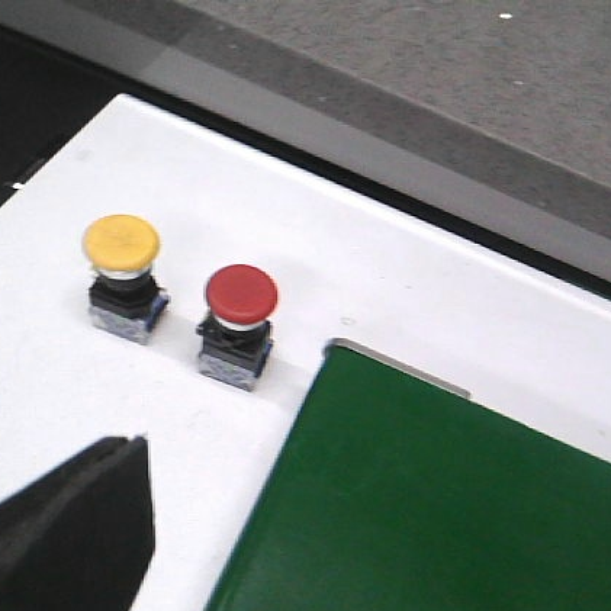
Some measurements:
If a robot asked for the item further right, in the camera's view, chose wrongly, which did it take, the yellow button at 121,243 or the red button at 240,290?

The yellow button

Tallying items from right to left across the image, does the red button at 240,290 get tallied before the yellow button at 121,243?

Yes

